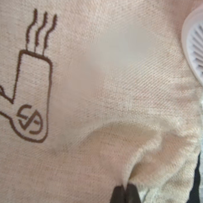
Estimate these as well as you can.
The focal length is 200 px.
- distance from the surface at (141, 95) to the surface at (150, 130) (inches)?
- 0.8in
- Depth of the surface at (85, 82) from the viewer (inches)?
- 4.5in
- How far from the surface at (36, 99) is the surface at (13, 104) (inches)?
- 0.6in
